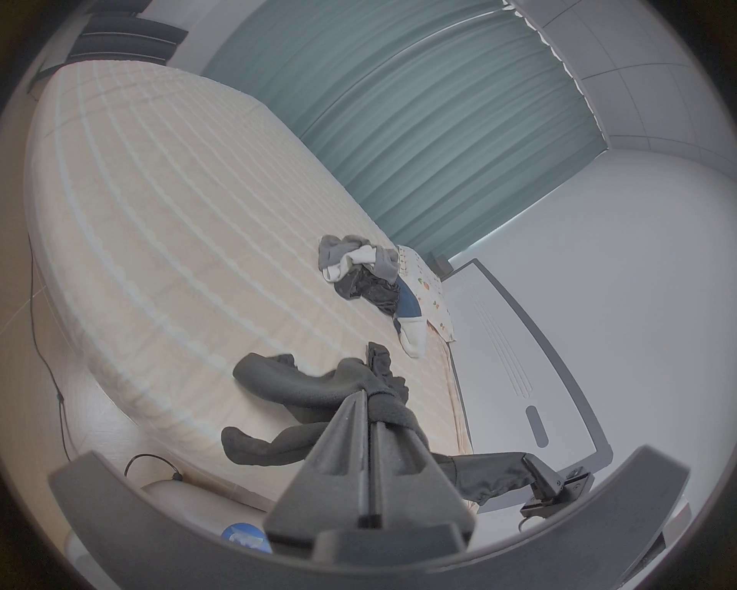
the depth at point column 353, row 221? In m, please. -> 0.99 m
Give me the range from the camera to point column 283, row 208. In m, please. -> 0.52 m
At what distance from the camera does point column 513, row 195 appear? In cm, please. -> 140 cm
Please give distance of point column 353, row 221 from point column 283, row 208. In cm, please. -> 52 cm
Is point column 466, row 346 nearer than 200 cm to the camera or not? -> yes
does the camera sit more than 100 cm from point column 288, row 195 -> no
